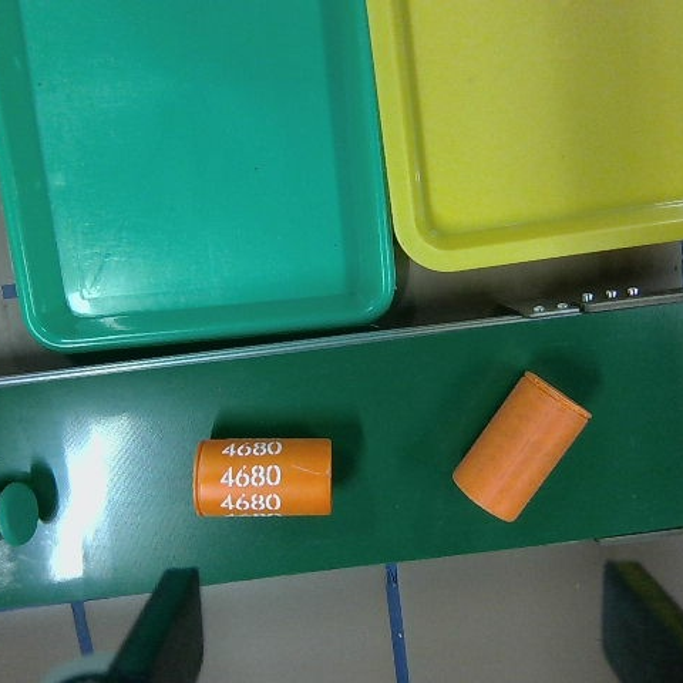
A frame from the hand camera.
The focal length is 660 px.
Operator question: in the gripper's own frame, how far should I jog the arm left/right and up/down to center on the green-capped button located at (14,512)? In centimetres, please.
Left by 21.8 cm / down by 7.4 cm
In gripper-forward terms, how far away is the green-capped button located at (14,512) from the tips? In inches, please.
About 9.4 in
